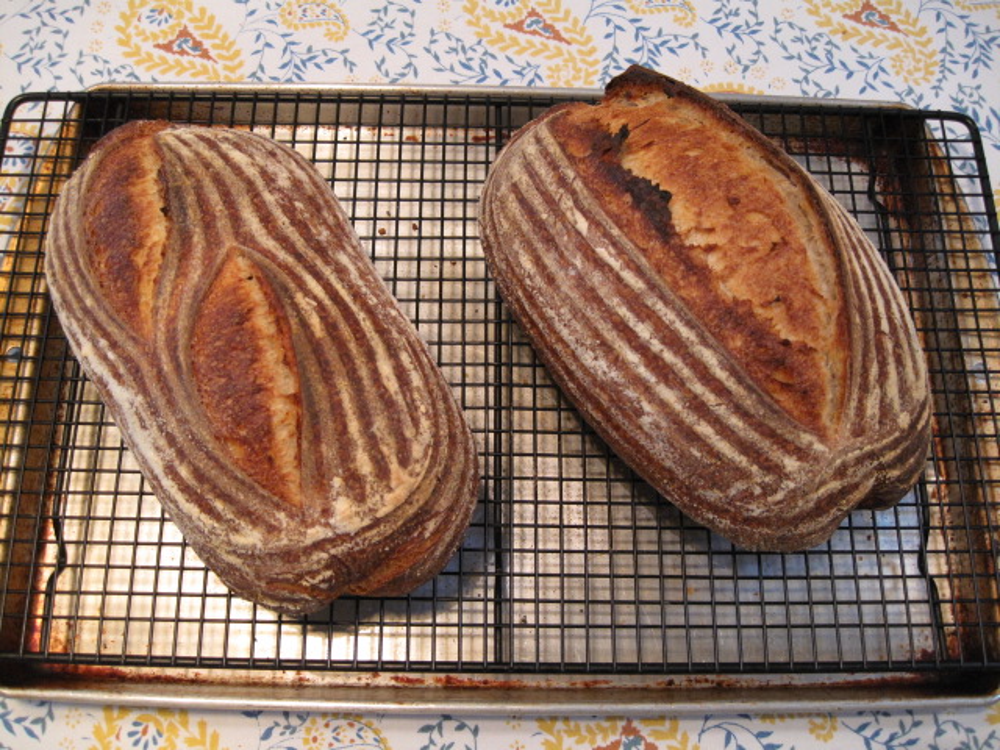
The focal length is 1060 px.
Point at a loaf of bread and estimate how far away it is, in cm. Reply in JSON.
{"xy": [257, 366], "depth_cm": 44.7}
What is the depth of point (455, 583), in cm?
54.1
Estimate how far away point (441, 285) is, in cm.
57.0
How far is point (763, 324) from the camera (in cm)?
45.8
